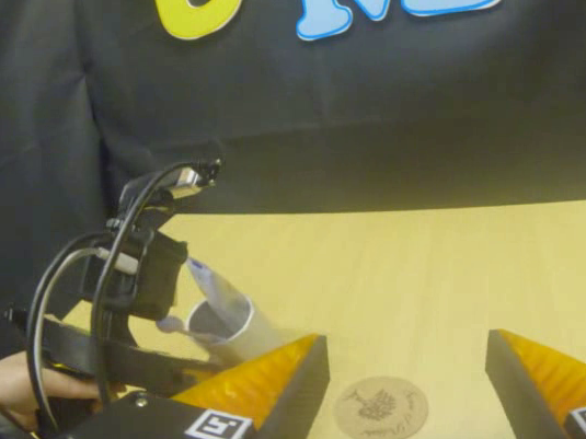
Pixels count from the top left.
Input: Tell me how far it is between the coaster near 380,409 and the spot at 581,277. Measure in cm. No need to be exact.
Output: They're about 30 centimeters apart.
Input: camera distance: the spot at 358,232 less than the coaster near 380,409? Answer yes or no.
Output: no
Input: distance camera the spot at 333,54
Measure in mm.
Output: The depth is 530 millimeters.
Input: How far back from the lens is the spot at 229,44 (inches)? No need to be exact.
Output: The camera is 25 inches from the spot at 229,44.
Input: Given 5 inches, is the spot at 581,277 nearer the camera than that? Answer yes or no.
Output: no
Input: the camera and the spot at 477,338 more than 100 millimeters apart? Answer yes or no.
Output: yes
